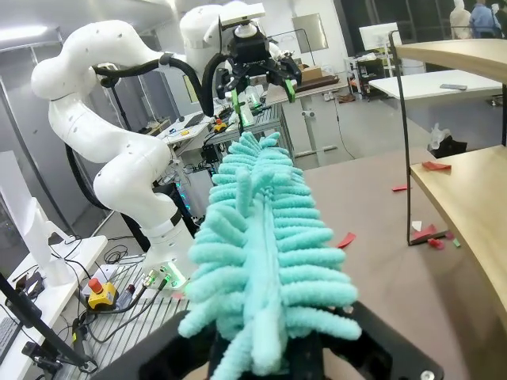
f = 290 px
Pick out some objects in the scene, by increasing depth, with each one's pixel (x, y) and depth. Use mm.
- wooden shelf: [470, 196]; 283 mm
- red paper scrap: [429, 165]; 368 mm
- red paper scrap: [437, 244]; 435 mm
- red paper scrap: [431, 229]; 473 mm
- white paper scrap: [417, 226]; 496 mm
- red paper scrap: [349, 237]; 536 mm
- white computer monitor: [33, 226]; 688 mm
- white plastic bag: [436, 135]; 1573 mm
- brown cardboard box: [309, 74]; 2052 mm
- black keyboard: [196, 119]; 2591 mm
- white computer monitor: [375, 36]; 4295 mm

